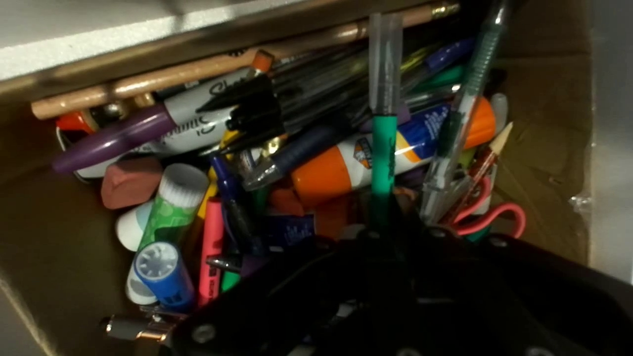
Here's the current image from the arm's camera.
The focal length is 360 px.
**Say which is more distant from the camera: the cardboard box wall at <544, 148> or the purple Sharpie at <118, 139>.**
The more distant is the cardboard box wall.

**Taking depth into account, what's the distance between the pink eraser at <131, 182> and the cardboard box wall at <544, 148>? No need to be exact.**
approx 19 cm

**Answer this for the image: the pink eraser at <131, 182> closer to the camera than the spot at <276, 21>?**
no

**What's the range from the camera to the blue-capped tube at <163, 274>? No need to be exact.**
Close to 15 cm.

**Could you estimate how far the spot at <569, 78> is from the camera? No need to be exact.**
It's roughly 15 cm from the lens.

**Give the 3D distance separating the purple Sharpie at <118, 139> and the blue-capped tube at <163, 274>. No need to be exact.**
Looks like 6 cm.

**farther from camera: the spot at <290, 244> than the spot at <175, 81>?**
yes

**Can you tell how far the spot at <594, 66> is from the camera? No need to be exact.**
Approximately 14 cm.

